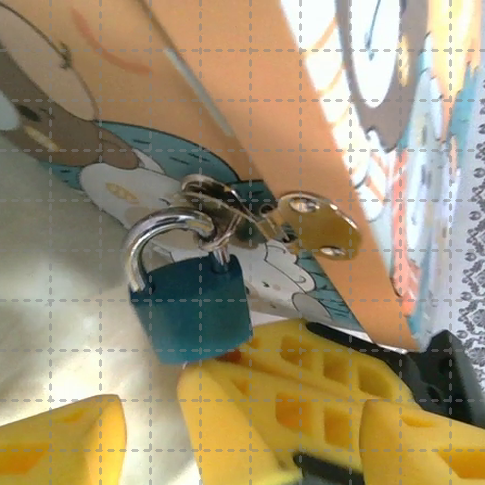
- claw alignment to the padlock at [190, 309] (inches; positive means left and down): +0, -1
